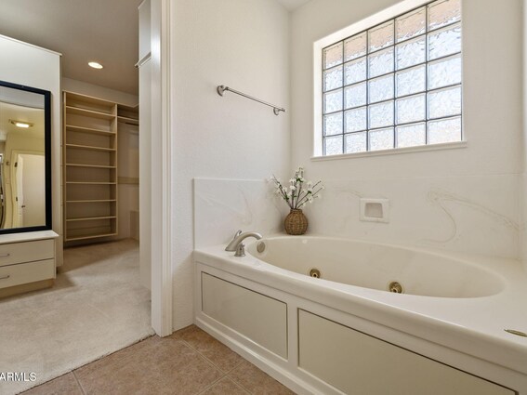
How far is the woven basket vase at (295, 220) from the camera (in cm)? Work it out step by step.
Endpoints: (295, 208), (295, 235)
Real size ≈ 22.6 cm
Size in the image = 235 - 208 = 27 px
Focal length ≈ 240 px
Depth = focal length * real size / size in the image = 240 * 22.6 / 27 = 200.9 cm
